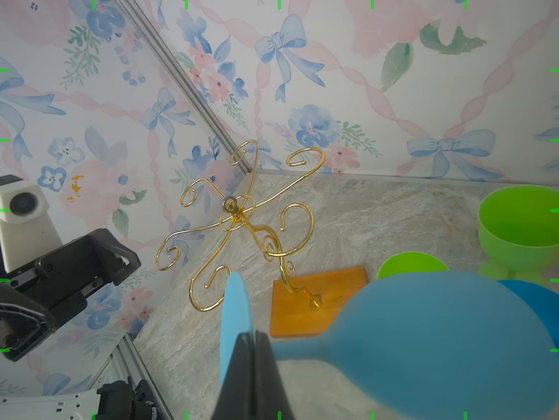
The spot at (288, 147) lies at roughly 80.6 centimetres from the camera.
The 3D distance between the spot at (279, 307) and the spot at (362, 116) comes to 45.4 centimetres.
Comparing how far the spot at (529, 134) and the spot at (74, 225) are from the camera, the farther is the spot at (74, 225).
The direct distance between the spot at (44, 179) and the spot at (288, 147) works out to 68.3 centimetres.
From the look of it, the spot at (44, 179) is 54.4 centimetres from the camera.
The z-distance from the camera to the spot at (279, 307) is 54.7 centimetres.
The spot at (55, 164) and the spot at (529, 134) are 99.8 centimetres apart.
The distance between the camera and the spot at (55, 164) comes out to 55.7 centimetres.
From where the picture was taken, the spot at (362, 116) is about 58.5 centimetres away.
